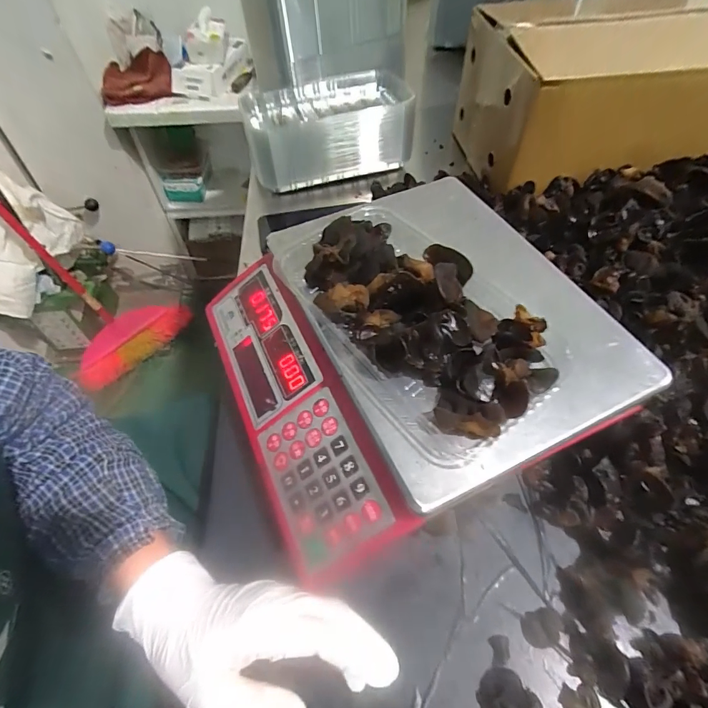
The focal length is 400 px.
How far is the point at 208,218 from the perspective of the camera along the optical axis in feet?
4.246

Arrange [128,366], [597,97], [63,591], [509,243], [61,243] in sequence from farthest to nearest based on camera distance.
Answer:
[128,366] → [61,243] → [597,97] → [509,243] → [63,591]

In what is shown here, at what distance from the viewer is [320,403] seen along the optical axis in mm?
332

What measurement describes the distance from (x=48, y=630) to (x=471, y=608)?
290 mm

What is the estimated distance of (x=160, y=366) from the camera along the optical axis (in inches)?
54.42

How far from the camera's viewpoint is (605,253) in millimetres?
430

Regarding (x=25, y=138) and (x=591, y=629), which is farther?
(x=25, y=138)

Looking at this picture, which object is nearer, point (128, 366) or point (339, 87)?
point (339, 87)

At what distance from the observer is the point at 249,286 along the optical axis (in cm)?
41.5

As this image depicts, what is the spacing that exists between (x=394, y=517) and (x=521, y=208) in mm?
404

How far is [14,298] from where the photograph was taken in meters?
1.023

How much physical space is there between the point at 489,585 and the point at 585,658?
0.073 m

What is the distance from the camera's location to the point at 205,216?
1.291m

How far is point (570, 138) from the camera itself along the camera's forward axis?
1.517ft

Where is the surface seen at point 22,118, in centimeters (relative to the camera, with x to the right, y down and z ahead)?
(-90.7, -64.4, 110.5)

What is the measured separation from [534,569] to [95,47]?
1418 millimetres

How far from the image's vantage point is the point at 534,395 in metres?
0.284

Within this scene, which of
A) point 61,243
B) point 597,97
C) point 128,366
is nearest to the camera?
point 597,97

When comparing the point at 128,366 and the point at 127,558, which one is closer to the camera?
the point at 127,558

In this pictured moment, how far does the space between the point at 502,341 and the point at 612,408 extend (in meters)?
0.089

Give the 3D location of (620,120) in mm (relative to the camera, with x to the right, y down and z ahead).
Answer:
(291, -255, 441)

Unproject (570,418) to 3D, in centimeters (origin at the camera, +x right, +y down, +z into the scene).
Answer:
(15.2, 4.5, 28.3)

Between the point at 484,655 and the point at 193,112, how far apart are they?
111.0cm
